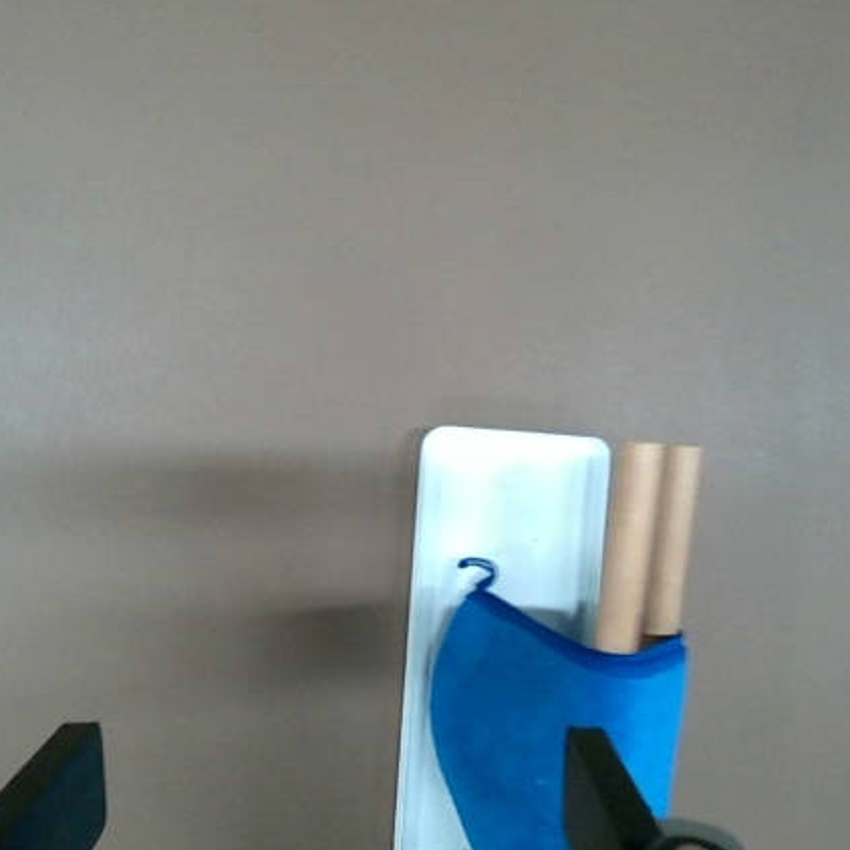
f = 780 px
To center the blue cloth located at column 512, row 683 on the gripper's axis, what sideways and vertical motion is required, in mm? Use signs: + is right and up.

(65, -38)

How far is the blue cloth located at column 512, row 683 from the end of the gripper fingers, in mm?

179

